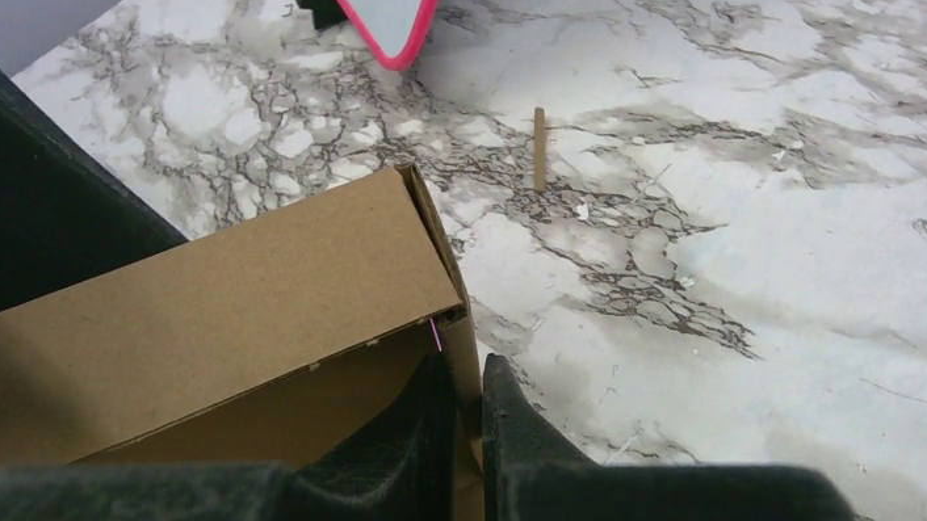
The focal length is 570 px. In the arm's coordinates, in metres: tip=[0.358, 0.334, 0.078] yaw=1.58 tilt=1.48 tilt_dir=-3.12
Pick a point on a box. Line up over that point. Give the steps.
Box: pixel (223, 353)
Going straight down, the gripper lands at: (471, 366)
Gap right in the picture ≈ -0.016 m
Gap up in the picture ≈ -0.033 m (measured parallel to the ground, though from here the point appears above the landing spot)
Picture right, in the arm's axes = (cos(yaw), sin(yaw)) = (cos(1.58), sin(1.58)) = (-0.009, 1.000)
Picture up, in the arm's axes = (-sin(yaw), cos(yaw)) = (-1.000, -0.009)
Move = gap right * picture right + gap up * picture up = -0.016 * (-0.009, 1.000) + (-0.033) * (-1.000, -0.009) = (0.033, -0.016) m
Goal = tip + move = (0.358, 0.334) + (0.033, -0.016) = (0.391, 0.318) m
Distance to move = sqrt(0.033^2 + (-0.016)^2) = 0.037 m
Lined up to begin with (within 0.02 m)? 0.037 >= 0.02, so no
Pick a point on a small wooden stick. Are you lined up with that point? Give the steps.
Small wooden stick: pixel (540, 114)
Going straight down, the gripper lands at: (471, 366)
Gap right in the picture ≈ 0.019 m
Gap up in the picture ≈ 0.167 m
Picture right, in the arm's axes = (cos(yaw), sin(yaw)) = (cos(1.58), sin(1.58)) = (-0.009, 1.000)
Picture up, in the arm's axes = (-sin(yaw), cos(yaw)) = (-1.000, -0.009)
Move = gap right * picture right + gap up * picture up = 0.019 * (-0.009, 1.000) + 0.167 * (-1.000, -0.009) = (-0.167, 0.017) m
Goal = tip + move = (0.358, 0.334) + (-0.167, 0.017) = (0.191, 0.351) m
Distance to move = sqrt((-0.167)^2 + 0.017^2) = 0.168 m
Lined up (within 0.02 m)? 0.168 >= 0.02, so no
